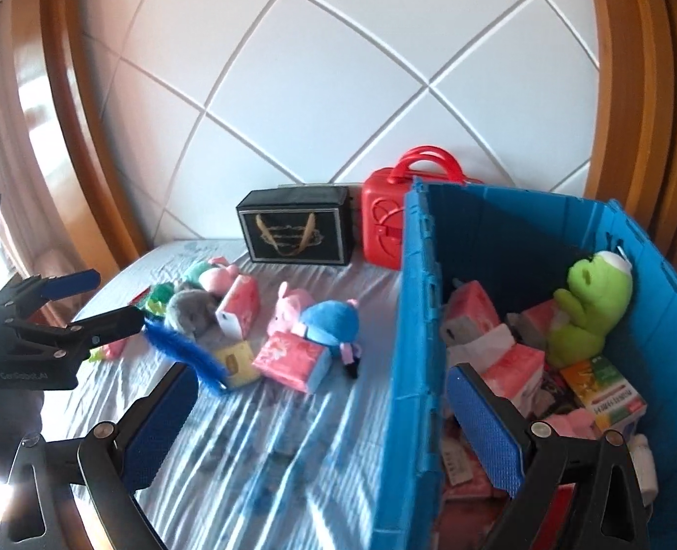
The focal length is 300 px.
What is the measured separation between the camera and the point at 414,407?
18.0 centimetres

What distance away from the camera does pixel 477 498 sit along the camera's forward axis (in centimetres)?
26.1

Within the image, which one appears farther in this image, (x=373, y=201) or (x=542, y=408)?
(x=373, y=201)

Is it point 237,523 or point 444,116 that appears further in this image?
point 444,116

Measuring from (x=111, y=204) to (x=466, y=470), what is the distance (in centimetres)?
122.7

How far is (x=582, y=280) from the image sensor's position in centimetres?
32.7

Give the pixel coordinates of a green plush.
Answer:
[589,305]

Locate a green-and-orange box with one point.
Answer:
(609, 393)

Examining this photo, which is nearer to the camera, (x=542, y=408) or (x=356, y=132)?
(x=542, y=408)

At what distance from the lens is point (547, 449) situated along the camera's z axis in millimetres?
56

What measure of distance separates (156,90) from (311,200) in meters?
0.618

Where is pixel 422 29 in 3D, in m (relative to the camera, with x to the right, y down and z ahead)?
(0.197, -0.548, 0.496)

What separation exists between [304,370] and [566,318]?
0.438m

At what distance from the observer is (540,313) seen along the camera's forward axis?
0.476 metres

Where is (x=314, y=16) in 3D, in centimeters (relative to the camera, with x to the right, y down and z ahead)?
(-4.7, -60.4, 51.7)

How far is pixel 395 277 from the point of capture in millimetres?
737

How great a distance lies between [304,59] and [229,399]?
770 millimetres

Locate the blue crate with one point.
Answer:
[407,334]

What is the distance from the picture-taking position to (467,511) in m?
0.258

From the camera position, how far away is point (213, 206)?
91.6 cm
